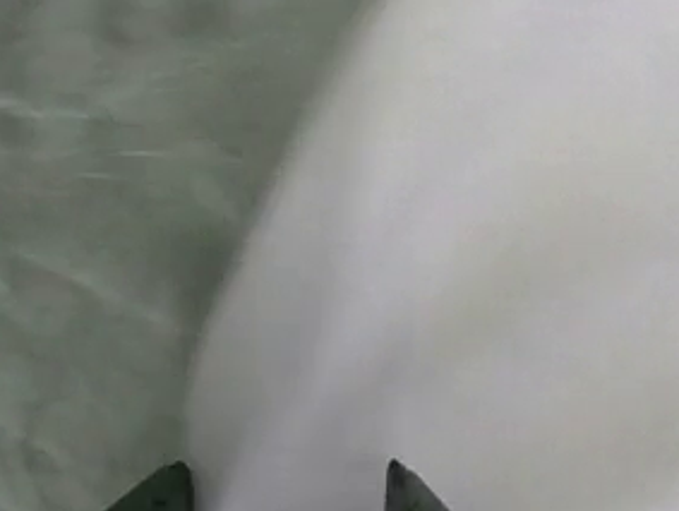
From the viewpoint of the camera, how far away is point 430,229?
14.6 centimetres

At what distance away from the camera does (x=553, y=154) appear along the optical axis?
0.461ft

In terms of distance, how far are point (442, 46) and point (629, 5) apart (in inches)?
1.00

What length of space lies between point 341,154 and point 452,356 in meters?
0.039

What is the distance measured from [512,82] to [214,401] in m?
0.071

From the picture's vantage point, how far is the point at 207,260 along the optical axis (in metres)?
0.149

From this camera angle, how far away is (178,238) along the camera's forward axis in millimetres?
147

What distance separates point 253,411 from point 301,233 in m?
0.034

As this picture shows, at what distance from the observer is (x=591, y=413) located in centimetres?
15.9

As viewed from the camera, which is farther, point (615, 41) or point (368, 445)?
point (368, 445)

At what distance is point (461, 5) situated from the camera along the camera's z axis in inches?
5.21

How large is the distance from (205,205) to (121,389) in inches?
1.48

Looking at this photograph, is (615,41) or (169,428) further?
(169,428)

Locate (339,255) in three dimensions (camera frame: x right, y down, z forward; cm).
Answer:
(0.0, 0.0, 14.8)

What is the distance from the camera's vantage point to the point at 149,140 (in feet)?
0.463

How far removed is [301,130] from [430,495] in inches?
2.18

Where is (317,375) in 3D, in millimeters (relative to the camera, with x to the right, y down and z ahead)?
(-4, 20, 157)

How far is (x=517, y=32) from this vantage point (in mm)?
134

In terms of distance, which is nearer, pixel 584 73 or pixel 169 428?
pixel 584 73

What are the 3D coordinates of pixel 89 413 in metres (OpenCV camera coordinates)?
(-0.043, 0.028, 0.161)

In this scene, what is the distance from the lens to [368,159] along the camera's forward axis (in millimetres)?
142
